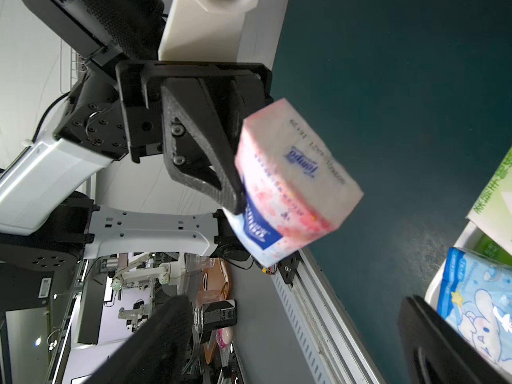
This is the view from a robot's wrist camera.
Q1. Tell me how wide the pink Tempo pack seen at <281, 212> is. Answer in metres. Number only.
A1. 0.047

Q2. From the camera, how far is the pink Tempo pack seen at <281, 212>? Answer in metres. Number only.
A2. 0.101

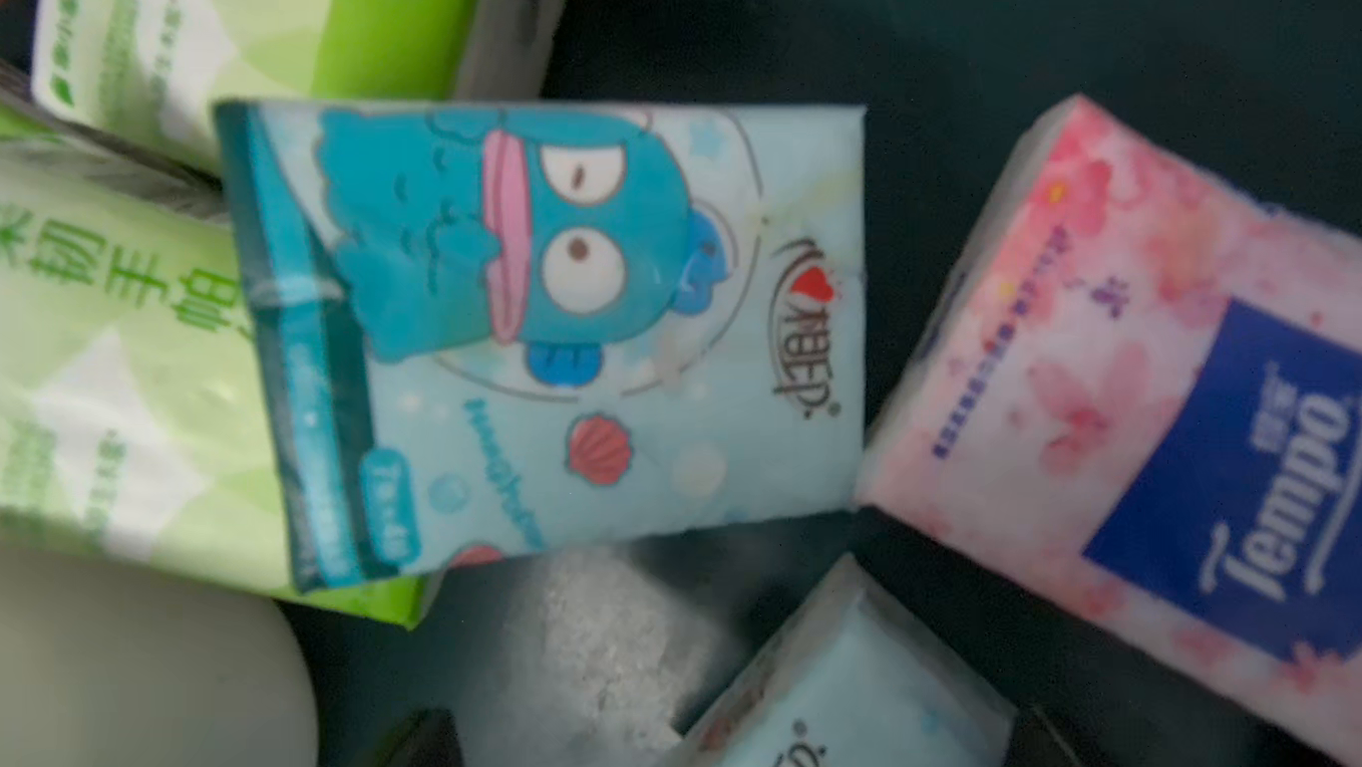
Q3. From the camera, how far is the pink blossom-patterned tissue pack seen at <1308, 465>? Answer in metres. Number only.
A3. 0.074

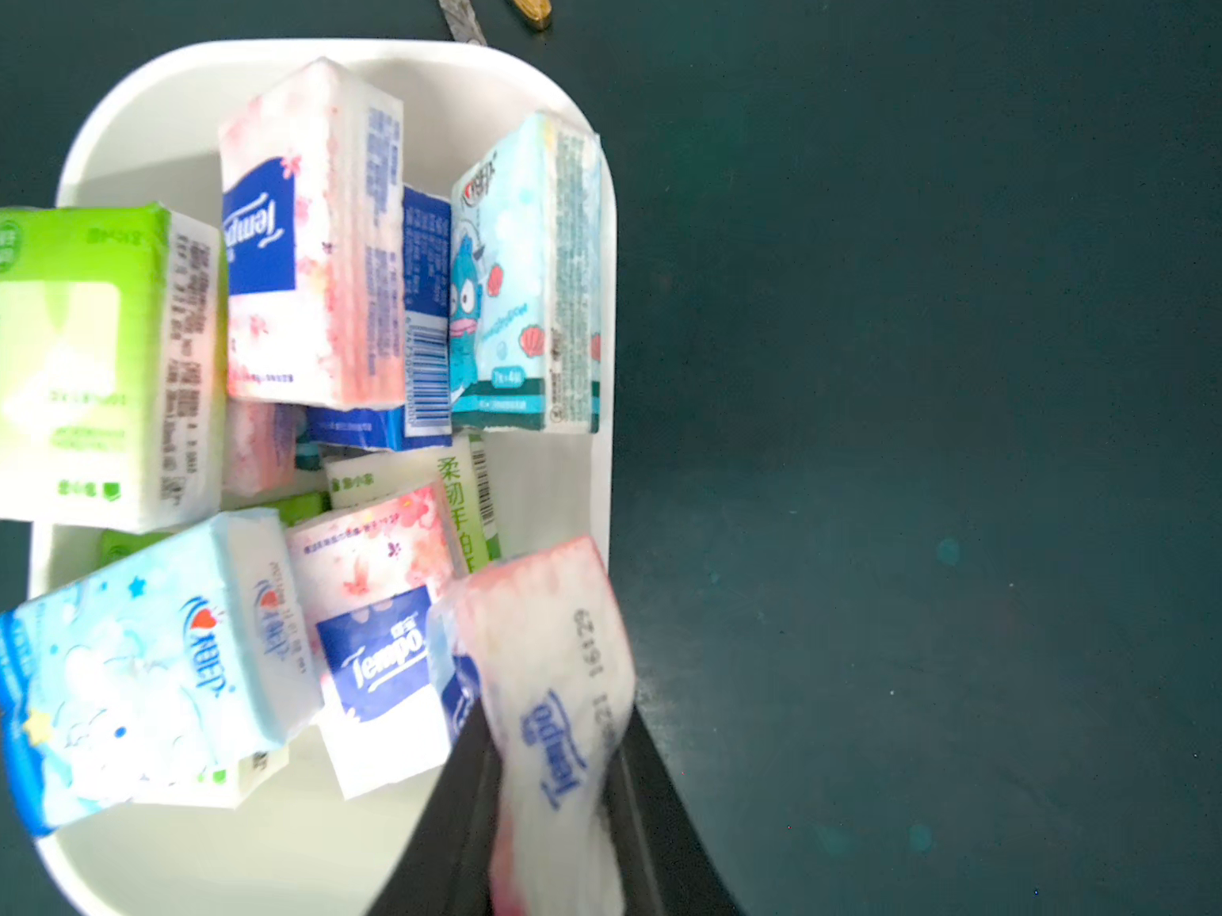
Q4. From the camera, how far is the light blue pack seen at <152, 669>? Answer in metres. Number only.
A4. 0.131

